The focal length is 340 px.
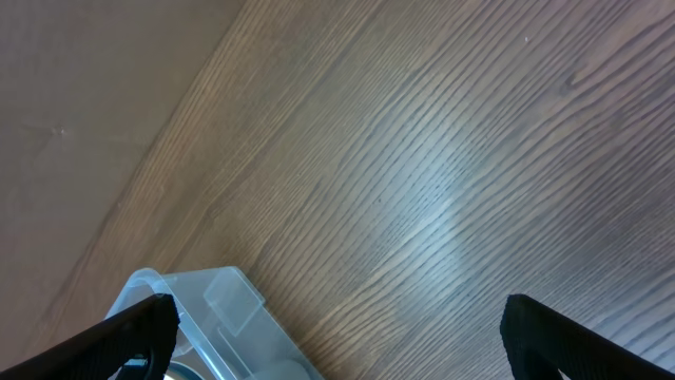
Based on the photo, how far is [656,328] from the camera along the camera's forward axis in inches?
11.14

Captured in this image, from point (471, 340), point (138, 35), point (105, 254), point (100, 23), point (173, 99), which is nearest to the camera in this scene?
point (471, 340)

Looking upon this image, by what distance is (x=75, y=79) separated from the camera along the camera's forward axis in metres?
0.396

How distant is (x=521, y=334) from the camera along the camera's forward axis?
0.083 meters

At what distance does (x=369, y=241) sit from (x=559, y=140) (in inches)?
8.27

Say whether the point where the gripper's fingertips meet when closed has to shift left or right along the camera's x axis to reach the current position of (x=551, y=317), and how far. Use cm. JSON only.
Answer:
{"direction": "right", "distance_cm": 4.8}

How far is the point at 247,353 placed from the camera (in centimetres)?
43.4

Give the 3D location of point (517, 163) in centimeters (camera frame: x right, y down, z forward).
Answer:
(17.5, -2.4, 32.6)

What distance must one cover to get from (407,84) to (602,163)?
0.639 ft

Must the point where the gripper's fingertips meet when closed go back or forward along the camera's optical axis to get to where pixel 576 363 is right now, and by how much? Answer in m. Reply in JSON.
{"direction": "back", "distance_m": 0.030}

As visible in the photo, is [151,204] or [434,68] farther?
[151,204]

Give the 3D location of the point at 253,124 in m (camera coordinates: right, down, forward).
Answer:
(-0.107, -0.085, 0.453)

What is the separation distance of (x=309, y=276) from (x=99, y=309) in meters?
0.421

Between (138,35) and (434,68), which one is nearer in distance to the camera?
(434,68)

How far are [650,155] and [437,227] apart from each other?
0.187 metres

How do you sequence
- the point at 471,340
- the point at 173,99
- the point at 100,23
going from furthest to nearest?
1. the point at 173,99
2. the point at 100,23
3. the point at 471,340

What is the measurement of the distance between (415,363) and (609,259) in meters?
0.210

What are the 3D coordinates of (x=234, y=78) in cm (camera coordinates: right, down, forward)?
(-13.7, -15.0, 46.7)

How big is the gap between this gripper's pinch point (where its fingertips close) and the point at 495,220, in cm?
28.6

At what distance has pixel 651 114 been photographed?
0.936 ft

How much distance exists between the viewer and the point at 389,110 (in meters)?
0.378

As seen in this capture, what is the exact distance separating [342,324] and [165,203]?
1.062ft

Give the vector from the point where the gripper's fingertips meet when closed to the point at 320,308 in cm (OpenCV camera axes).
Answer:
(-1.7, 10.9, 31.6)

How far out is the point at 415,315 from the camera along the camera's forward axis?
1.197 ft

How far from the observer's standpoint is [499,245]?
1.088 feet

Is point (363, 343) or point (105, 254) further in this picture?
point (105, 254)

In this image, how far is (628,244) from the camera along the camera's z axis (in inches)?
11.44
